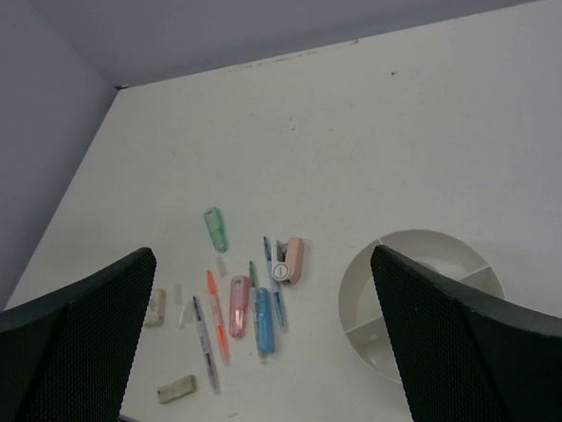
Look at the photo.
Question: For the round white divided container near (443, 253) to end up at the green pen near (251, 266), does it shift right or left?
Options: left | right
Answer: left

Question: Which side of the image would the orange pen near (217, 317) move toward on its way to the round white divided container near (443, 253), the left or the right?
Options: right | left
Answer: right

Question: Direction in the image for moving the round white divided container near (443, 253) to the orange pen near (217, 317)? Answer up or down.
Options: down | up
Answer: down

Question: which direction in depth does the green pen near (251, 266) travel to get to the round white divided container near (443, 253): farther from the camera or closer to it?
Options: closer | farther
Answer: closer

